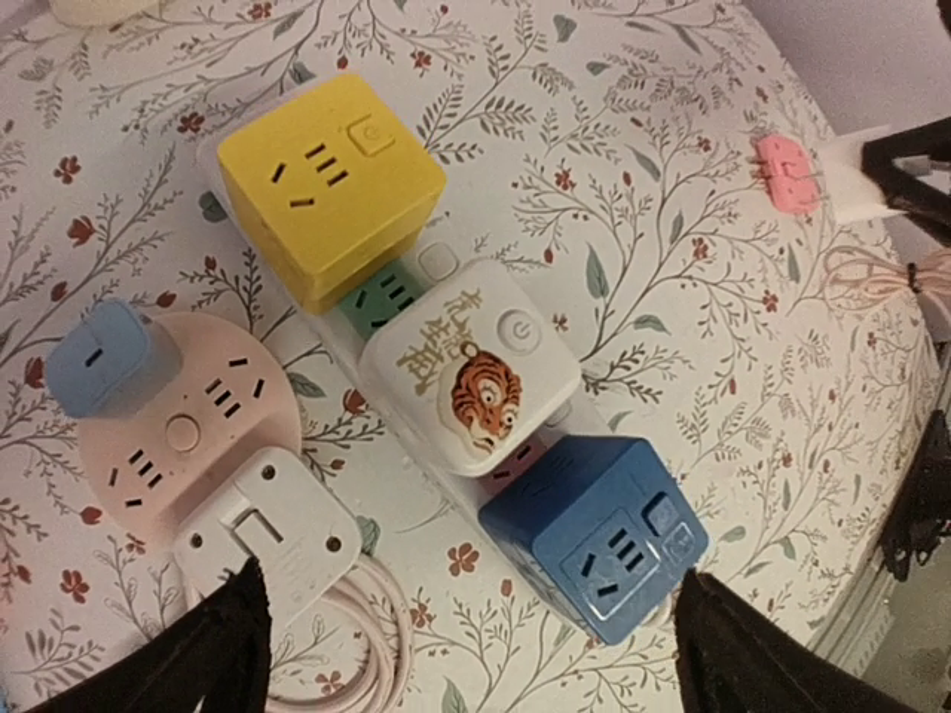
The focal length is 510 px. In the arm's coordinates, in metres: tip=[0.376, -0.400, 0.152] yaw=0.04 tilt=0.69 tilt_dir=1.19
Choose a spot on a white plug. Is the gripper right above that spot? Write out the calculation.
White plug: pixel (272, 513)
Where the gripper would land: (377, 510)
Error right in the picture ≈ -0.047 m
Error up in the picture ≈ 0.006 m
Picture right, in the arm's axes = (cos(yaw), sin(yaw)) = (cos(0.04), sin(0.04)) = (0.999, 0.040)
Picture up, in the arm's axes = (-sin(yaw), cos(yaw)) = (-0.040, 0.999)
Move = error right · picture right + error up · picture up = -0.047 · (0.999, 0.040) + 0.006 · (-0.040, 0.999) = (-0.047, 0.004) m
New position = tip + move = (0.376, -0.400) + (-0.047, 0.004) = (0.329, -0.396) m
Distance to move = √((-0.047)² + 0.004²) = 0.047 m
Lined up (within 0.02 m)? 0.047 ≥ 0.02, so no
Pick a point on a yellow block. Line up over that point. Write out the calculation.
Yellow block: pixel (335, 189)
Where the gripper would land: (377, 510)
Error right in the picture ≈ -0.030 m
Error up in the picture ≈ 0.112 m
Picture right, in the arm's axes = (cos(yaw), sin(yaw)) = (cos(0.04), sin(0.04)) = (0.999, 0.040)
Picture up, in the arm's axes = (-sin(yaw), cos(yaw)) = (-0.040, 0.999)
Move = error right · picture right + error up · picture up = -0.030 · (0.999, 0.040) + 0.112 · (-0.040, 0.999) = (-0.034, 0.111) m
New position = tip + move = (0.376, -0.400) + (-0.034, 0.111) = (0.342, -0.289) m
Distance to move = √((-0.034)² + 0.111²) = 0.116 m
Lined up before moving (within 0.02 m)? 0.116 ≥ 0.02, so no
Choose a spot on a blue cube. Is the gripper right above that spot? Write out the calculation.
Blue cube: pixel (596, 526)
Where the gripper would land: (377, 510)
Error right in the picture ≈ 0.061 m
Error up in the picture ≈ 0.004 m
Picture right, in the arm's axes = (cos(yaw), sin(yaw)) = (cos(0.04), sin(0.04)) = (0.999, 0.040)
Picture up, in the arm's axes = (-sin(yaw), cos(yaw)) = (-0.040, 0.999)
Move = error right · picture right + error up · picture up = 0.061 · (0.999, 0.040) + 0.004 · (-0.040, 0.999) = (0.061, 0.006) m
New position = tip + move = (0.376, -0.400) + (0.061, 0.006) = (0.437, -0.394) m
Distance to move = √(0.061² + 0.006²) = 0.061 m
Lined up (within 0.02 m)? 0.061 ≥ 0.02, so no
